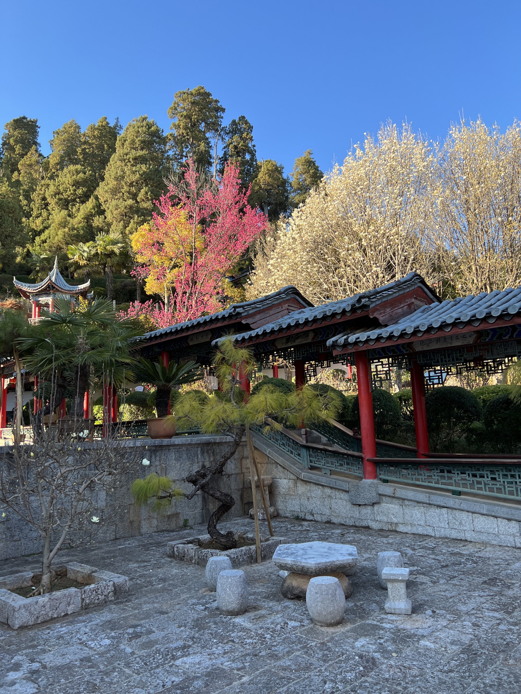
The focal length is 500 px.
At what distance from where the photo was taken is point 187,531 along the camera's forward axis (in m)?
9.18

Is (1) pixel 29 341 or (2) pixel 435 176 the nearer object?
(1) pixel 29 341

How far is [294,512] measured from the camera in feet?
32.3

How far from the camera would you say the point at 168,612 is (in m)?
4.97

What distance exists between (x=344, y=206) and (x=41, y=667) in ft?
60.6

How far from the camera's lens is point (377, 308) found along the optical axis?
9352 millimetres

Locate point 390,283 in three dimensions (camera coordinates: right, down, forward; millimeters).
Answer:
(2495, -1218, 9641)

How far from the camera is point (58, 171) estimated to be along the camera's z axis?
4088cm

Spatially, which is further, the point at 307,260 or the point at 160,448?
the point at 307,260

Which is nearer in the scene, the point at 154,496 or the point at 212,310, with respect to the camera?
the point at 154,496

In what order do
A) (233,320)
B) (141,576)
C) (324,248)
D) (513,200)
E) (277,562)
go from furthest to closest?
(324,248) → (513,200) → (233,320) → (141,576) → (277,562)

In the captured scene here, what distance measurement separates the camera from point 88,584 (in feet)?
18.4

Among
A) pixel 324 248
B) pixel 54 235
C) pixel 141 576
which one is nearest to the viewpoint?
pixel 141 576

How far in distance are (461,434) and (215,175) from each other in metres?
24.2

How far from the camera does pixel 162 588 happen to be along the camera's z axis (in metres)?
5.79

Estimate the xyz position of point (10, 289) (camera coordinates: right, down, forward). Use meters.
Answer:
(-15.95, -3.70, 31.94)

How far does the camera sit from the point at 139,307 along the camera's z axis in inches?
894

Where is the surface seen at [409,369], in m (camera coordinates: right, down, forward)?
(3.12, 0.48, 10.46)

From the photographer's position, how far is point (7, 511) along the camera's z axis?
7.29 metres

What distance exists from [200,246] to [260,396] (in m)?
17.4

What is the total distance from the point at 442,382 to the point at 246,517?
5.06 meters

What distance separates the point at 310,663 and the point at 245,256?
25.1 metres

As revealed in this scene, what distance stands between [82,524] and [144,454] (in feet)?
10.5
